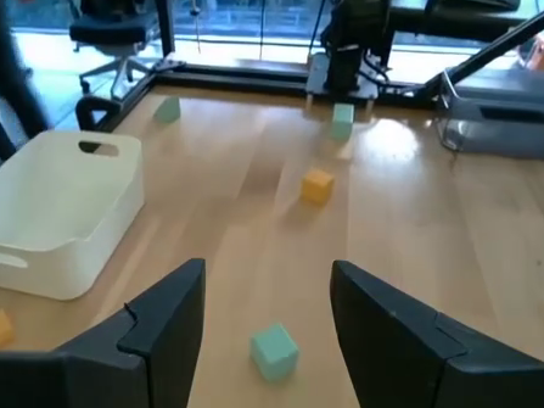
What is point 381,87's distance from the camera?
2.474ft

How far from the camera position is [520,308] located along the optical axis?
1.340ft

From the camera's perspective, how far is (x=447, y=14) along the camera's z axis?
95.6cm

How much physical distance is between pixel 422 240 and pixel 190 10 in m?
3.472

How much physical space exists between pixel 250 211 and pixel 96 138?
0.217 metres

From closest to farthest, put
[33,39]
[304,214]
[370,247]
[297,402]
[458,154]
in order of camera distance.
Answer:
[297,402], [370,247], [304,214], [458,154], [33,39]

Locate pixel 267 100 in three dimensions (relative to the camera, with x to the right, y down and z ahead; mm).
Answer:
(-11, -195, 752)

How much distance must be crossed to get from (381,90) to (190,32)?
3.117m

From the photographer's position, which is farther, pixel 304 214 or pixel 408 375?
pixel 304 214

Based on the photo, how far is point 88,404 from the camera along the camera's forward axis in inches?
1.50

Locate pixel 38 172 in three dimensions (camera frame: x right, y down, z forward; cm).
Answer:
(-29.9, -4.1, 47.7)

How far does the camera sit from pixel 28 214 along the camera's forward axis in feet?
1.524

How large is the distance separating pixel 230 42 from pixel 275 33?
419 mm

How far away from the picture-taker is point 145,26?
8.138ft

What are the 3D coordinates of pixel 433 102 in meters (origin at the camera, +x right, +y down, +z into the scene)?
(0.286, -0.180, 0.732)

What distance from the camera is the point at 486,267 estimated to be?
1.474 feet

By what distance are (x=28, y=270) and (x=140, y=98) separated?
1.555ft

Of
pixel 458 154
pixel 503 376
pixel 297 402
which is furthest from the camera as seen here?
pixel 458 154

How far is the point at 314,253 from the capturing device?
1.484ft

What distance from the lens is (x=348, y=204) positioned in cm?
52.3

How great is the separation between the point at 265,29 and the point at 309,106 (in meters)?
3.157

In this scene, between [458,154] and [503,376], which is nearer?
[503,376]

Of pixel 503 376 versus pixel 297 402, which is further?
pixel 297 402
